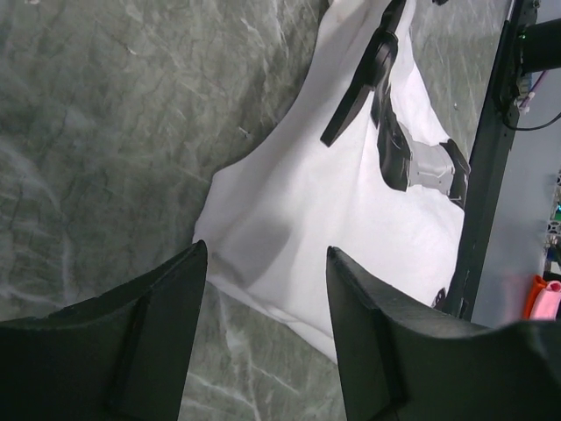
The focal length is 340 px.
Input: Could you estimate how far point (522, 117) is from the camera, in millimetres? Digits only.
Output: 543
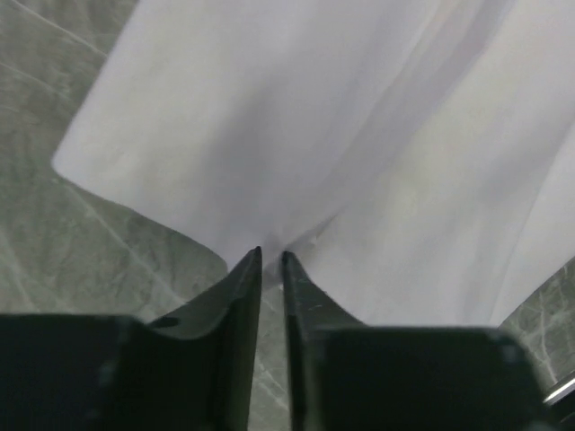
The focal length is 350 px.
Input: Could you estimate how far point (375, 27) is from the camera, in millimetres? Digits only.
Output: 133
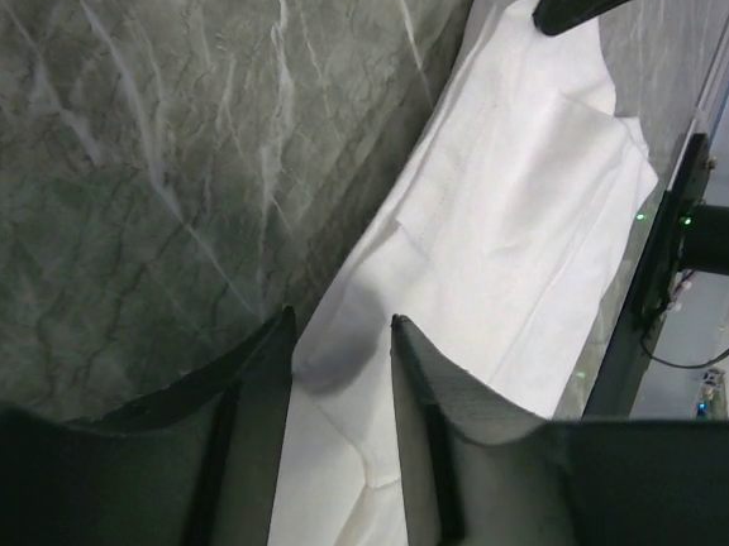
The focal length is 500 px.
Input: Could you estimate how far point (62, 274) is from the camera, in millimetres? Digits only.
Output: 110
